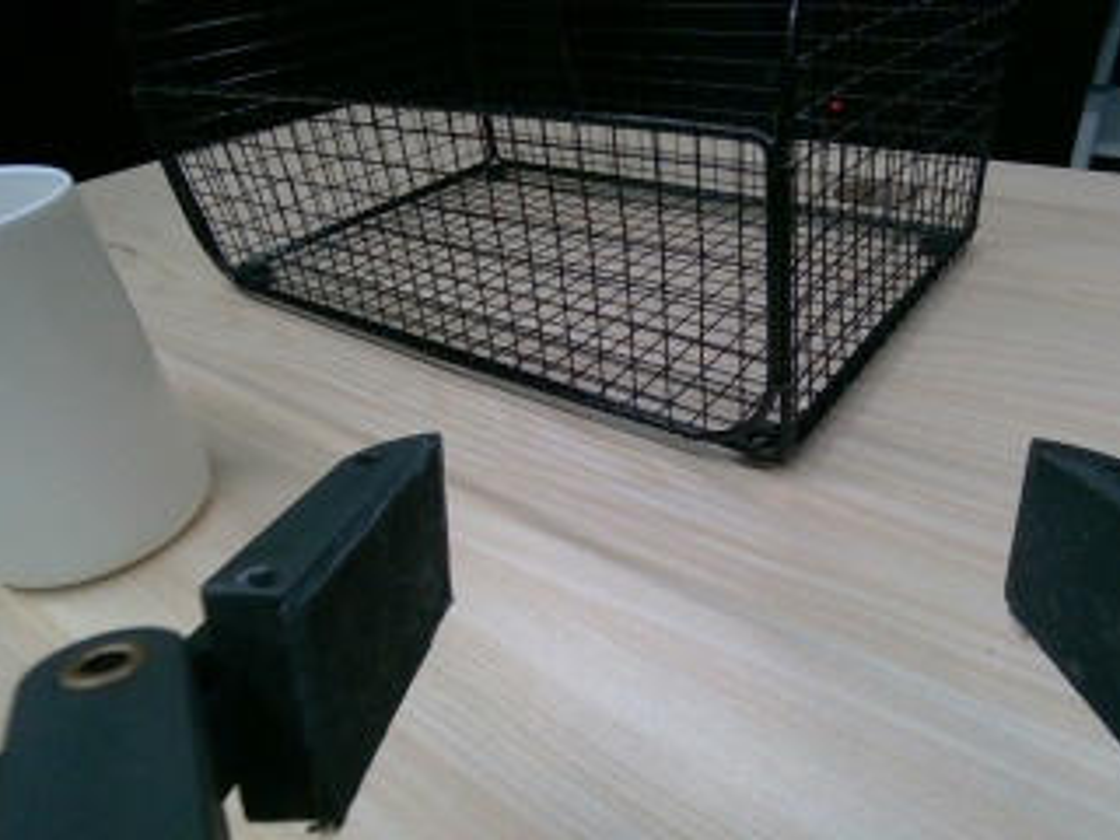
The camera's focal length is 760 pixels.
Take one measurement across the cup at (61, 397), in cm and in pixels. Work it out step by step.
True size ≈ 11.6 cm
Edges: (61, 169), (61, 586)
Size in the image = 586 − 169 = 417 px
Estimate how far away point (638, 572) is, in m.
0.21
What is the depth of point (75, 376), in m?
0.20
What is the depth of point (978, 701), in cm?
17.1
